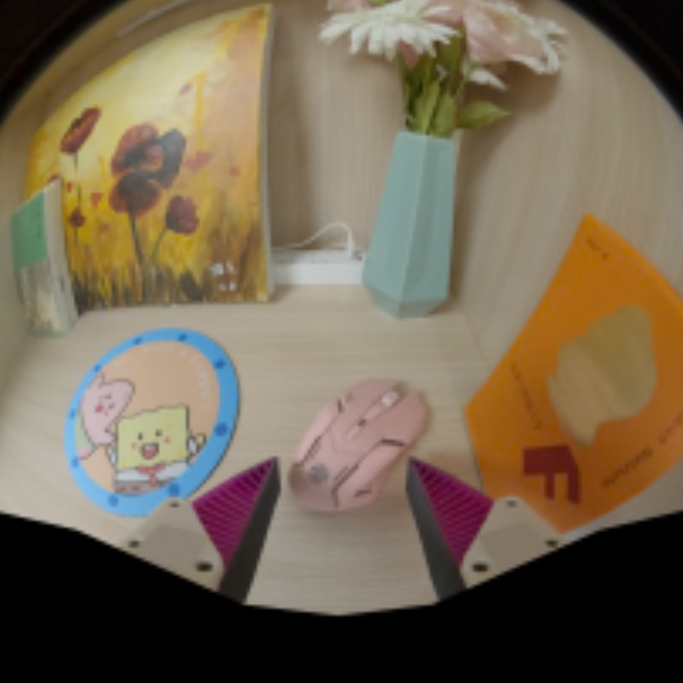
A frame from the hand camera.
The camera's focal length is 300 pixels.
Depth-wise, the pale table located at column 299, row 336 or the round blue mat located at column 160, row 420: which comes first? the round blue mat
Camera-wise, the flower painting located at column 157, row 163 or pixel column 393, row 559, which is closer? pixel column 393, row 559
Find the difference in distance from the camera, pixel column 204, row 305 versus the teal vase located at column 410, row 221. 9.5 cm
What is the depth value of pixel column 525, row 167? 18.6 cm
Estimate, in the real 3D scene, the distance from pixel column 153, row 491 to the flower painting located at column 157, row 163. 32.8 cm
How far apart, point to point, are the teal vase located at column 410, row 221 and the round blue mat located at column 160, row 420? 28.6 cm
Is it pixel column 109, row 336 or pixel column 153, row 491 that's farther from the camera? pixel column 109, row 336
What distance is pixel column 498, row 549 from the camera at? 6.7 cm
